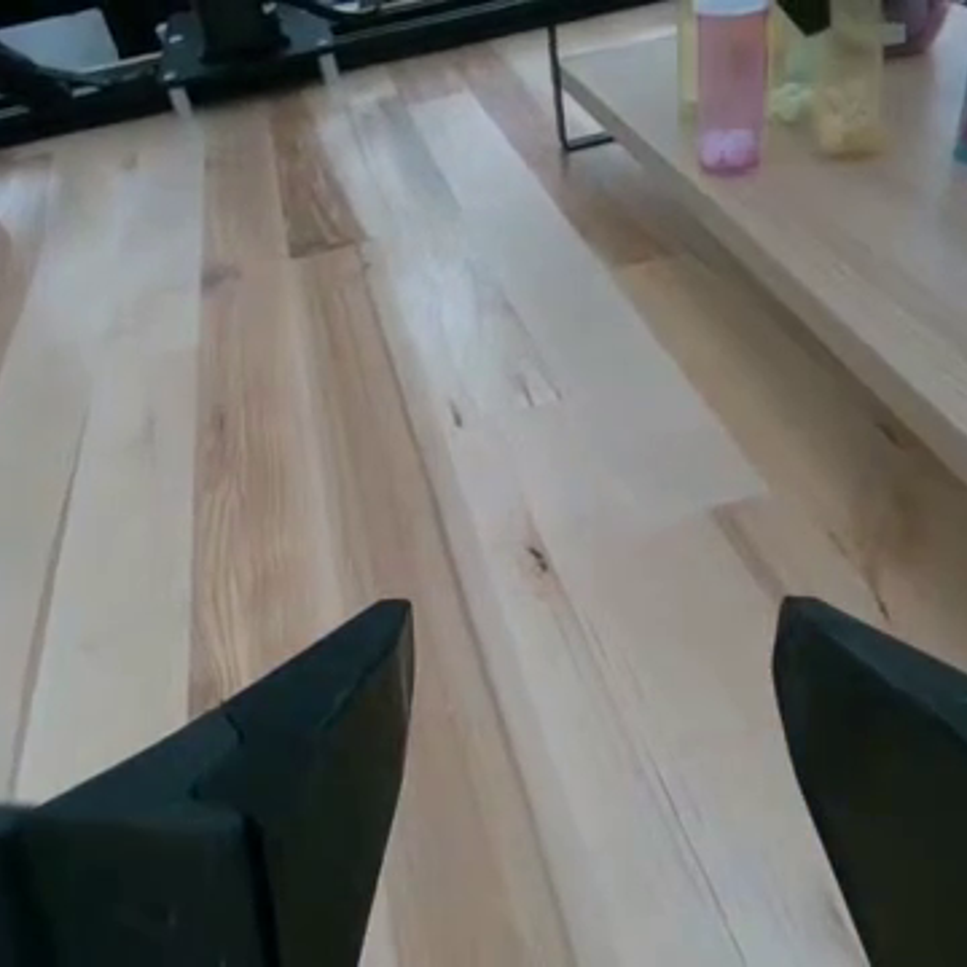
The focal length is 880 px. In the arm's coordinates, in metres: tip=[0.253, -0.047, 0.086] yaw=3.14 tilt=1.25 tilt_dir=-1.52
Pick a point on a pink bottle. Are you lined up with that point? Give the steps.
Pink bottle: pixel (723, 63)
Spot straight below the gripper: (645, 966)
Offset right in the picture ≈ 0.060 m
Offset up in the picture ≈ 0.250 m
Picture right, in the arm's axes = (cos(yaw), sin(yaw)) = (cos(3.14), sin(3.14)) = (-1.000, 0.002)
Picture up, in the arm's axes = (-sin(yaw), cos(yaw)) = (-0.002, -1.000)
Move = offset right × picture right + offset up × picture up = 0.060 × (-1.000, 0.002) + 0.250 × (-0.002, -1.000) = (-0.060, -0.250) m
Target = tip + move = (0.253, -0.047) + (-0.060, -0.250) = (0.193, -0.297) m
Distance to move = √((-0.060)² + (-0.250)²) = 0.257 m
Lined up (within 0.02 m)? 0.257 ≥ 0.02, so no
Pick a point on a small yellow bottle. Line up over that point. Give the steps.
Small yellow bottle: pixel (847, 65)
Spot straight below the gripper: (645, 966)
Offset right in the picture ≈ 0.105 m
Offset up in the picture ≈ 0.259 m
Picture right, in the arm's axes = (cos(yaw), sin(yaw)) = (cos(3.14), sin(3.14)) = (-1.000, 0.002)
Picture up, in the arm's axes = (-sin(yaw), cos(yaw)) = (-0.002, -1.000)
Move = offset right × picture right + offset up × picture up = 0.105 × (-1.000, 0.002) + 0.259 × (-0.002, -1.000) = (-0.106, -0.259) m
Target = tip + move = (0.253, -0.047) + (-0.106, -0.259) = (0.147, -0.306) m
Distance to move = √((-0.106)² + (-0.259)²) = 0.280 m
Lined up before moving (within 0.02 m)? 0.280 ≥ 0.02, so no
